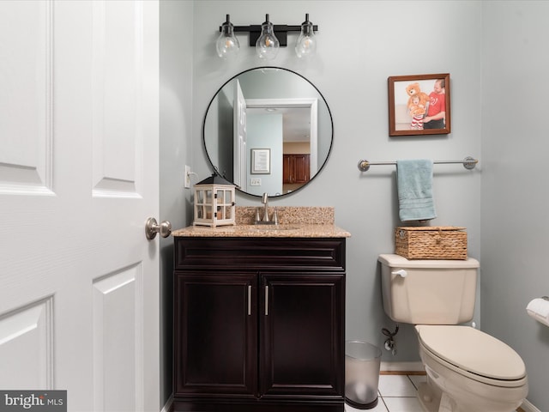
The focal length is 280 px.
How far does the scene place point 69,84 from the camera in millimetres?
490

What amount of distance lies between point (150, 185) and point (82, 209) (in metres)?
0.27

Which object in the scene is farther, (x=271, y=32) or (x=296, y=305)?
(x=271, y=32)

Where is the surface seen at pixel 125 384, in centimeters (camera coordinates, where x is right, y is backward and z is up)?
(-35, -65, -42)

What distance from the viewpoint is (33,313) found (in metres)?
0.42

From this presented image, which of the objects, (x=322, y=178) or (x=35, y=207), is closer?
(x=35, y=207)

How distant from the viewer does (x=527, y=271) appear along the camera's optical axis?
136cm

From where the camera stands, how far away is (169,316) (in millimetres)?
1382

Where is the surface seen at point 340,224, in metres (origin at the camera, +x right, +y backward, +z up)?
(0.42, -1.73, -0.12)

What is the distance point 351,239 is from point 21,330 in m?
1.58

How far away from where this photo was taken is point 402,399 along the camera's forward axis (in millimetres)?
1455

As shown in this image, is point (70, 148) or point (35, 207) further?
point (70, 148)

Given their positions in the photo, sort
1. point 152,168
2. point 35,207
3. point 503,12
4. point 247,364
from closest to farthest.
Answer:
point 35,207 < point 152,168 < point 247,364 < point 503,12

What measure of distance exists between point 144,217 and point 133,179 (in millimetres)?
108

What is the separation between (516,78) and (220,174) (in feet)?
5.53

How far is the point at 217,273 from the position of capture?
1.27 metres

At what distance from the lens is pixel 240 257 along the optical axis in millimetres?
1276

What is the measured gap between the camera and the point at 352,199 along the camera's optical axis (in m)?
1.73

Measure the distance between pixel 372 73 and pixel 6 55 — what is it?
1764mm

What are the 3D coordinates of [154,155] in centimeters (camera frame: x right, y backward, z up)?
(-35, -81, 15)

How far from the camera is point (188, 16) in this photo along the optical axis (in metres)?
1.64

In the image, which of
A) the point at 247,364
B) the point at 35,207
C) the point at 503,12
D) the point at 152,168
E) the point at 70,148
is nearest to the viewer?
the point at 35,207

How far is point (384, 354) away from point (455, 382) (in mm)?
671
